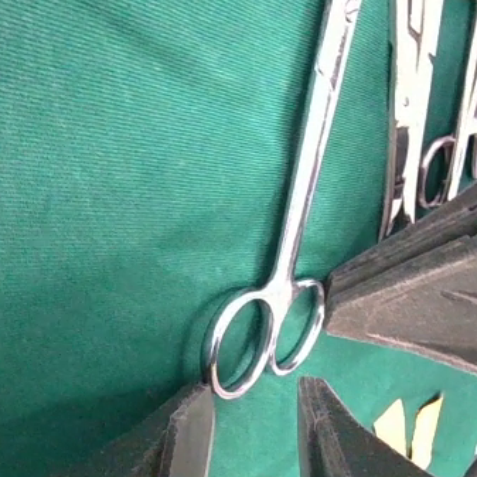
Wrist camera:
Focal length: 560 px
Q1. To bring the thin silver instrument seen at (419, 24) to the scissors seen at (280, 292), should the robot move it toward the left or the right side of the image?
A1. left

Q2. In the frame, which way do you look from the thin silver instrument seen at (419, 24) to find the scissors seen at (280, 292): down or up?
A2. down

